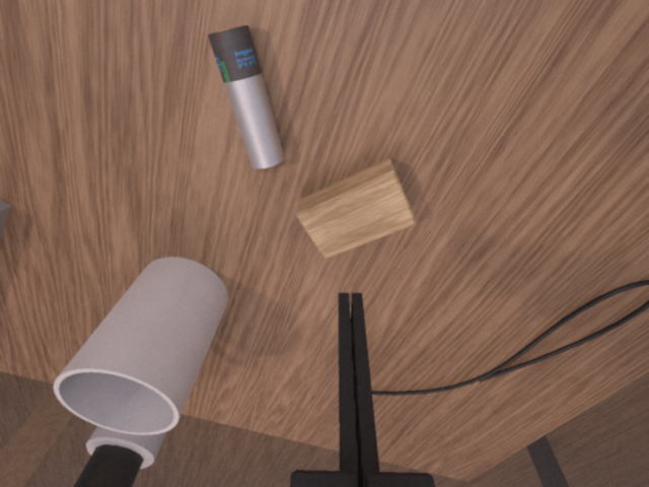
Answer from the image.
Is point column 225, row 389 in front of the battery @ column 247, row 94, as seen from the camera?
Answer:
No
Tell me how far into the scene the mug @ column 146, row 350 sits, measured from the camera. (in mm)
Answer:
198 millimetres
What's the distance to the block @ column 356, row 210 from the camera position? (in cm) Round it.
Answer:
20 centimetres
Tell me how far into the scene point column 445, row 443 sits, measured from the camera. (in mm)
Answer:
412 millimetres
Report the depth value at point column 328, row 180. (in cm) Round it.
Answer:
22 centimetres
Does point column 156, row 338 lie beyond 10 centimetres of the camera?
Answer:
Yes
